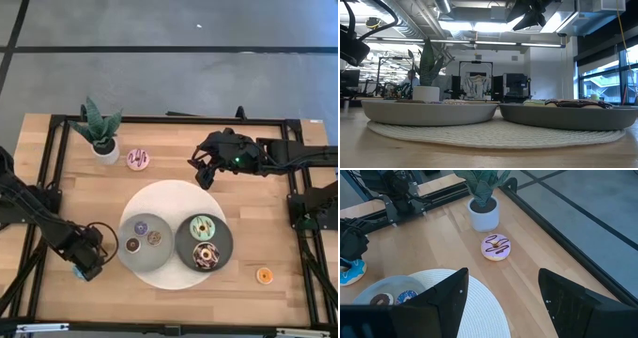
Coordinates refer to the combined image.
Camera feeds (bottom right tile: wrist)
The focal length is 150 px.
### In the wrist-mounted camera's frame, is an up or a down shift needed to point at the potted plant seen at (481,198)? Answer in a sentence.
Shift up.

### How far is it from the fingertips to the pink donut seen at (496,246)? No need to be exact. Tell me briefly.
12 inches away.

### Align with the potted plant seen at (481,198): left or right? Tell me briefly.
Confirmed: left.

### Distance from the jaw tips to the potted plant seen at (481,198) along the approach axis? No need to be exact. Tell me briefly.
About 14 inches, forward only.

